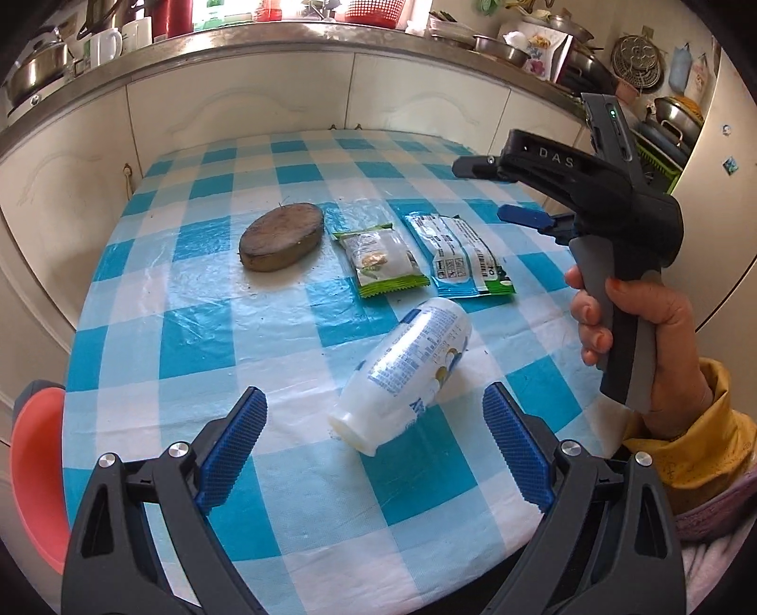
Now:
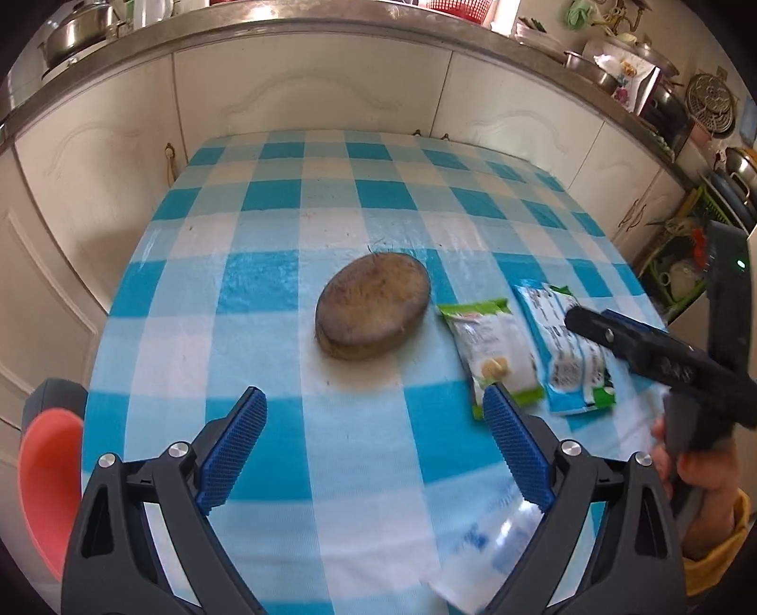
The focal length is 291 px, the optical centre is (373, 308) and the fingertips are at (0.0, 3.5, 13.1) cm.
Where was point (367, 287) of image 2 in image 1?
[275, 224]
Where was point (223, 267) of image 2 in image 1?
[177, 234]
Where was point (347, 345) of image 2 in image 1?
[258, 255]
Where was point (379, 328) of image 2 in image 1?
[281, 243]
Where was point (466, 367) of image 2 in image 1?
[352, 264]
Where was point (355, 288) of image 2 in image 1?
[266, 225]
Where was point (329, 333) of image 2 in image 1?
[246, 251]
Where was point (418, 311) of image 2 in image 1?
[312, 232]
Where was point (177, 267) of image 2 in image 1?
[143, 241]
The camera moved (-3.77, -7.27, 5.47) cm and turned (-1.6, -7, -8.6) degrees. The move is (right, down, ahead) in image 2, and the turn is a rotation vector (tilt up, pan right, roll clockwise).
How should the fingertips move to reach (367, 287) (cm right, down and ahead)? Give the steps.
Match in image 1: (275, 224)
Lens distortion: too large to triangulate
Depth ≈ 17.5 cm
Right of the camera = (x − centre x) × depth ÷ focal length = (367 − 373) × 17.5 ÷ 291 = -0.4 cm
Down from the camera = (y − centre y) × depth ÷ focal length = (287 − 308) × 17.5 ÷ 291 = -1.3 cm
Offset = (right, down, depth) − fingertips = (-0.4, -1.3, 17.5) − (0.0, 3.5, 13.1) = (-0.4, -4.8, 4.4) cm
Is that point where the fingertips would close? no
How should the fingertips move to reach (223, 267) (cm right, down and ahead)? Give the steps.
Match in image 1: (177, 234)
Lens distortion: too large to triangulate
Depth ≈ 18.8 cm
Right of the camera ≈ -10.8 cm
Down from the camera ≈ -2.9 cm
Offset = (right, down, depth) − fingertips = (-10.8, -2.9, 18.8) − (0.0, 3.5, 13.1) = (-10.8, -6.4, 5.7) cm
Is that point where the fingertips would close? no
